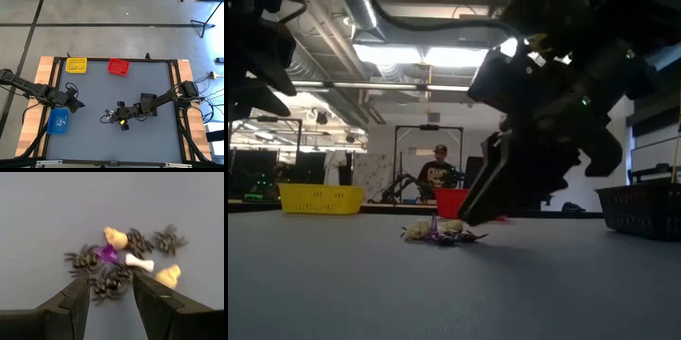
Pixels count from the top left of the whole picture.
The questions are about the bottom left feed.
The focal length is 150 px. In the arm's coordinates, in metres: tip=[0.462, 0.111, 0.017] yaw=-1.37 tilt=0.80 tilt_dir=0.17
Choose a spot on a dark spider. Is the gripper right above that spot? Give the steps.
Dark spider: at (106, 285)
Going straight down, the gripper lands at: (109, 285)
Error right in the picture ~ -0.003 m
Error up in the picture ~ 0.000 m
Picture right, in the arm's axes = (cos(yaw), sin(yaw)) = (cos(-1.37), sin(-1.37)) = (0.199, -0.980)
Picture up, in the arm's axes = (-sin(yaw), cos(yaw)) = (0.980, 0.199)
Move = error right * picture right + error up * picture up = -0.003 * (0.199, -0.980) + 0.000 * (0.980, 0.199) = (-0.001, 0.003) m
Goal = tip + move = (0.462, 0.111) + (-0.001, 0.003) = (0.461, 0.114) m
Distance to move = sqrt((-0.001)**2 + 0.003**2) = 0.003 m
Lined up (within 0.02 m)? 0.003 < 0.02, so yes
